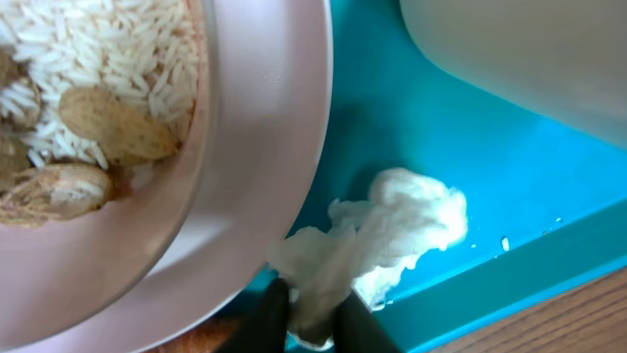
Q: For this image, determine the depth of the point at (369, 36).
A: 10.1 cm
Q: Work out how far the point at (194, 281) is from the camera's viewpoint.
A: 10.7 cm
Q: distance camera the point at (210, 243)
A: 10.7 cm
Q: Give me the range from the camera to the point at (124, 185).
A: 9.1 cm
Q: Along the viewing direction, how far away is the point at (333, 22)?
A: 9.9 cm
